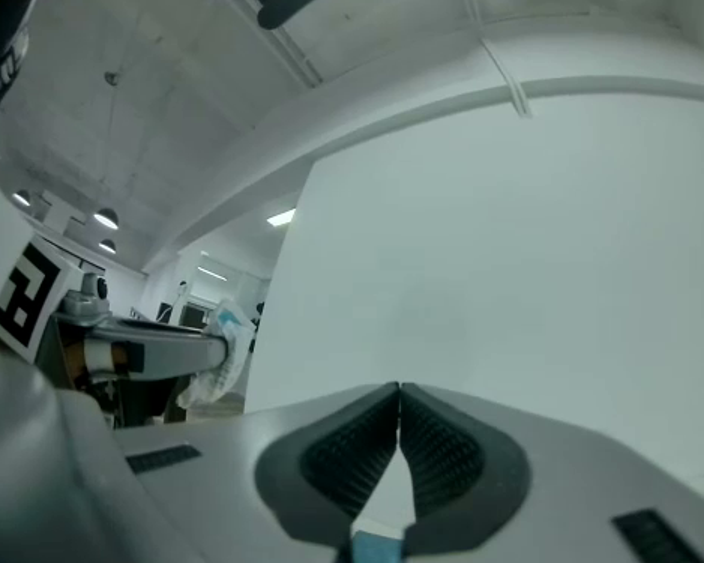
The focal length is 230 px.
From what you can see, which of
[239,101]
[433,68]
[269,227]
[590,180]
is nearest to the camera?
[590,180]

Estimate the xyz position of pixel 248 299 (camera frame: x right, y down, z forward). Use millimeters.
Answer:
(-1950, 343, 4249)

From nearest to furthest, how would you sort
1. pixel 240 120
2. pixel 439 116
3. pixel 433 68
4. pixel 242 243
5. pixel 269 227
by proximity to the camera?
pixel 439 116 < pixel 433 68 < pixel 240 120 < pixel 269 227 < pixel 242 243

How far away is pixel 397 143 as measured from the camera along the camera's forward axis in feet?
2.617

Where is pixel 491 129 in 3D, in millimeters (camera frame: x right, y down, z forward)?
(441, -511, 562)

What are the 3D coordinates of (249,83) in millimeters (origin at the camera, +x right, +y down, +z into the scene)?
(-1193, -2030, 1898)

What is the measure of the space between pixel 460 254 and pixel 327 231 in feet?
1.606

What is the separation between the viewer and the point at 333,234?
2.625 feet

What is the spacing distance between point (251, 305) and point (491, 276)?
4439 mm

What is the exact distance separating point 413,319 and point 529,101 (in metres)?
0.876

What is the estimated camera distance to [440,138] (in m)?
0.675

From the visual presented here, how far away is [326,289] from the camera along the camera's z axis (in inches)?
28.72

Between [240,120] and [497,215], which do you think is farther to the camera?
[240,120]

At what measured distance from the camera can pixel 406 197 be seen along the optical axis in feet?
2.191

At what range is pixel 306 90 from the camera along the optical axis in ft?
5.901

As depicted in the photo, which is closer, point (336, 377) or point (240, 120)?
point (336, 377)

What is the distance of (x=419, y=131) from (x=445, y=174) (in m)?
0.298

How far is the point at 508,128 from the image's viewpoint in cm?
52.7

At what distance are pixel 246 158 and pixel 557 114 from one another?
7.103ft

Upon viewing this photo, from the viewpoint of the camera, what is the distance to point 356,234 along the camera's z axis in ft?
2.410

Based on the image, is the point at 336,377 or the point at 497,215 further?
the point at 336,377

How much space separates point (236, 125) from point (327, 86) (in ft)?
5.134

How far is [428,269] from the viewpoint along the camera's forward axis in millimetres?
542
